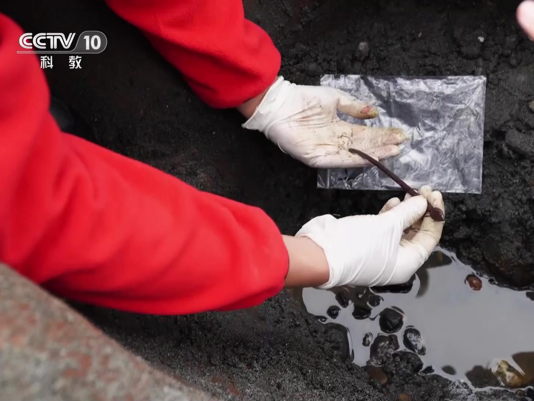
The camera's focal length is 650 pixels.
Estimate depth: the muddy water puddle near (464,329). (in cm) Return JSON. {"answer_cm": 83.8}
Where along the depth axis is the white latex glove near (321,126), counting from the camera, in cm? Return JSON. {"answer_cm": 80.9}
Tell me how far into the scene the spot at pixel (445,123) sits, measured from the camera. (in cm) Return JSON. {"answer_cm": 84.3}
What distance separates the spot at pixel (85,14) from the camera, in cm? Return JSON. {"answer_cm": 72.6}
please estimate depth for the spot at pixel (431,81)
(in cm) Return JSON. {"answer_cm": 85.2}
Tell me if the spot at pixel (474,217) is beyond 36 cm from the camera. Return JSON. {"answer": true}
